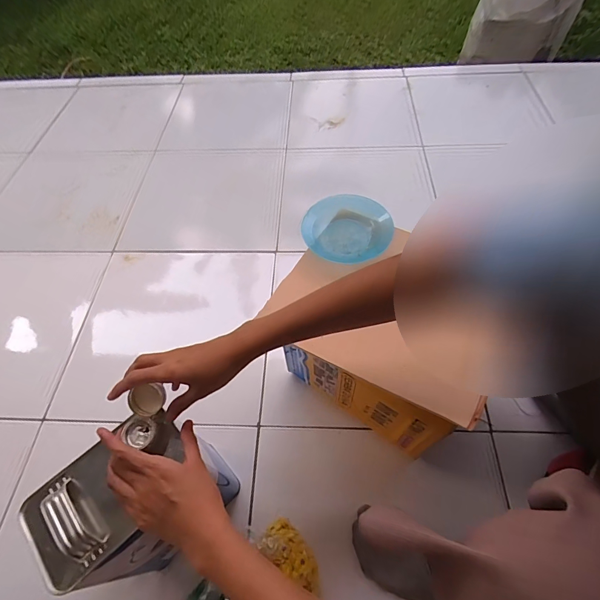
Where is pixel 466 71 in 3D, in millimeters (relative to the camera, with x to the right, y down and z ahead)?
(544, -745, 1175)

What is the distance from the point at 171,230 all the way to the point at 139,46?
118.8 centimetres

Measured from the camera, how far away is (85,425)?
63.7 centimetres

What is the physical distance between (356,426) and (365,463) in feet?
0.195

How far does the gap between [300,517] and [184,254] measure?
589mm

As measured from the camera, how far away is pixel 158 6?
2060mm

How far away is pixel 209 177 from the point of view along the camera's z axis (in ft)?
3.682

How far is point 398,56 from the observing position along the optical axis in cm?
177.8

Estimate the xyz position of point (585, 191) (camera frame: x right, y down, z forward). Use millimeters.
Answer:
(974, -369, 1229)

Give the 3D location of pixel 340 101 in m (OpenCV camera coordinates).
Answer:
(0.128, -0.632, 1.148)

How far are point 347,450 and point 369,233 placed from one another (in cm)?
36.0

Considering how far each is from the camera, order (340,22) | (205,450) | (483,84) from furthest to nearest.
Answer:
(340,22) > (483,84) > (205,450)

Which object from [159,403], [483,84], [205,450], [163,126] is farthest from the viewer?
[163,126]

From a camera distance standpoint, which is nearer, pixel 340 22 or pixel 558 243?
pixel 558 243

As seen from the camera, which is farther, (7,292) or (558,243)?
(558,243)

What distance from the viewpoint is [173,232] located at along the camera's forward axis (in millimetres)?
1291

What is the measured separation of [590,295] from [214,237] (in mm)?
1332

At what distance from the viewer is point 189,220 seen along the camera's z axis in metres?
1.264

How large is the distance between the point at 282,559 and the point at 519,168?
1.301 meters

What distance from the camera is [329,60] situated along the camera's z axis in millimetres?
1743

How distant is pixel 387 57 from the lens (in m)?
1.792

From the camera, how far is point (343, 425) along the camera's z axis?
0.626m

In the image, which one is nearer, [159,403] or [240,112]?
[159,403]
